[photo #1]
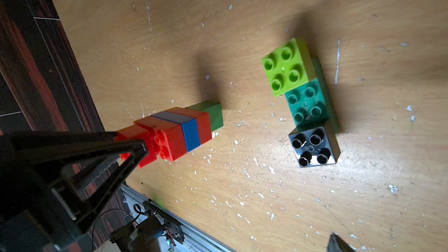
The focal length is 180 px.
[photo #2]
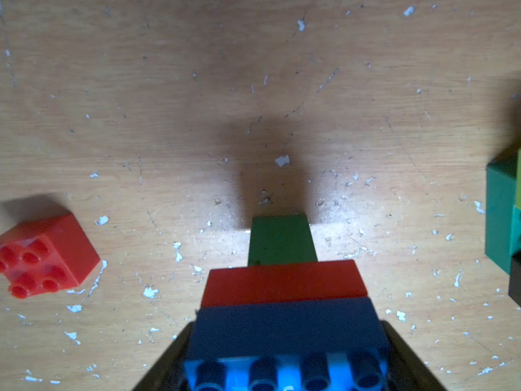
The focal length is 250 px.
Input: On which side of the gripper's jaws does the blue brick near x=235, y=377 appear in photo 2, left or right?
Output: left
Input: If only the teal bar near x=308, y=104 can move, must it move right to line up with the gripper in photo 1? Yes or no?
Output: No.
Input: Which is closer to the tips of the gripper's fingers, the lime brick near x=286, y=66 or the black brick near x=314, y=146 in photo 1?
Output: black brick
